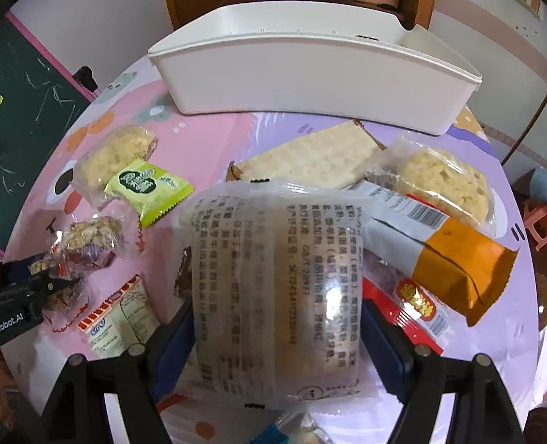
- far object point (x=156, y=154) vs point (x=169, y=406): point (x=156, y=154)
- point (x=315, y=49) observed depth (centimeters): 14.5
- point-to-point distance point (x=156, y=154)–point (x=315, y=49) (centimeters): 17.2
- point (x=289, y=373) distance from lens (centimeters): 7.8
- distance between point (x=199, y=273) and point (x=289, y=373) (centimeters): 5.4
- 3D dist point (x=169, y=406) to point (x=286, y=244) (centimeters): 12.6
